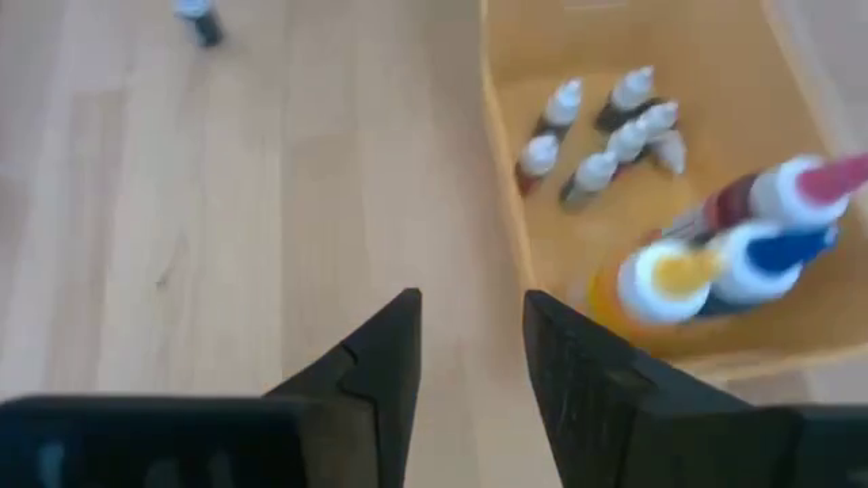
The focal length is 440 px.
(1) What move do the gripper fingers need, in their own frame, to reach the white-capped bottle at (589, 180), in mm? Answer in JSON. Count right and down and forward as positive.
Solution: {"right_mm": 69, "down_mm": -6, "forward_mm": 132}
